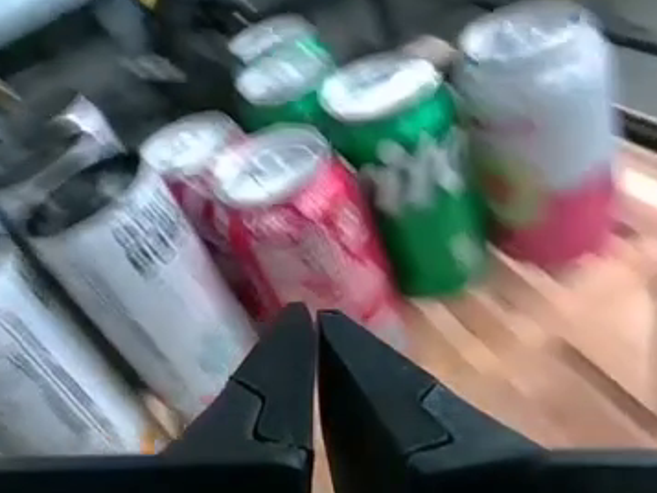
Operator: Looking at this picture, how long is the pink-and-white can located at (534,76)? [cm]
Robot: About 12.9 centimeters
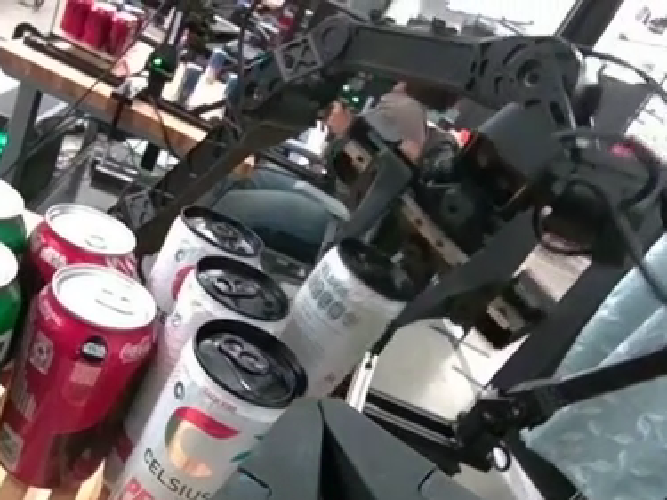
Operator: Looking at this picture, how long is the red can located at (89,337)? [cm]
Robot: About 12.9 centimeters
